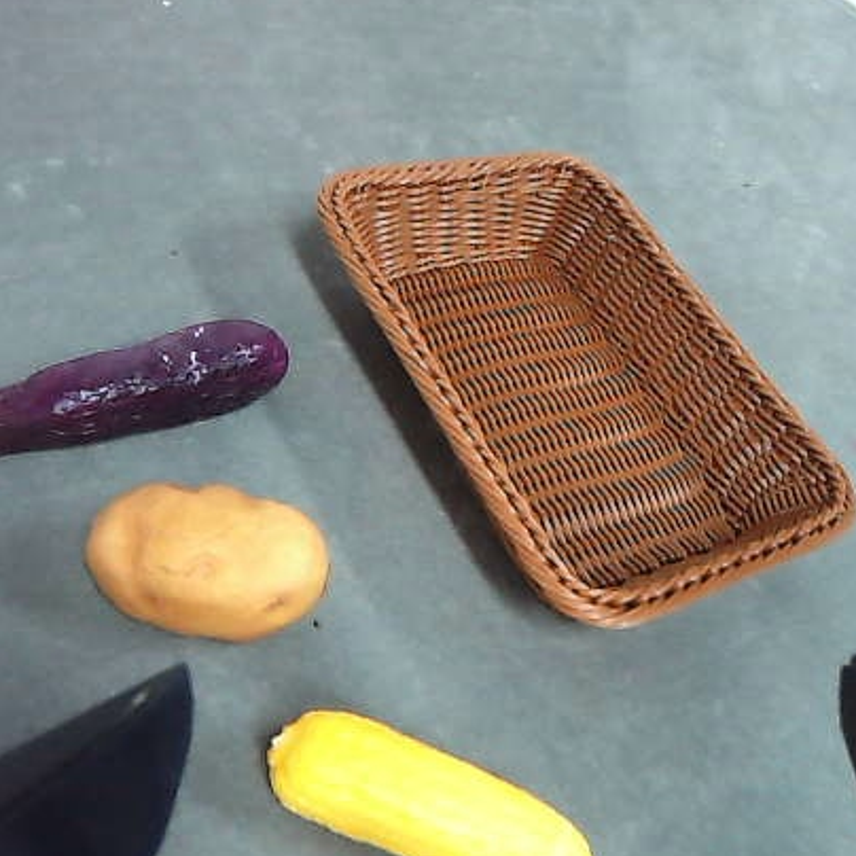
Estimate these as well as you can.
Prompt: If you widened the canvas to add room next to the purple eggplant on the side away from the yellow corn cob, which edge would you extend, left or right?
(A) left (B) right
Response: (A)

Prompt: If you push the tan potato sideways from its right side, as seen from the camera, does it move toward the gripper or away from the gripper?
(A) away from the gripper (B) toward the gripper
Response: (A)

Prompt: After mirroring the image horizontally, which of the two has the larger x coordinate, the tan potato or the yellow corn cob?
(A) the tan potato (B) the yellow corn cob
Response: (A)

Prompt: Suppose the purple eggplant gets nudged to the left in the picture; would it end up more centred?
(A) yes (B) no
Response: (B)

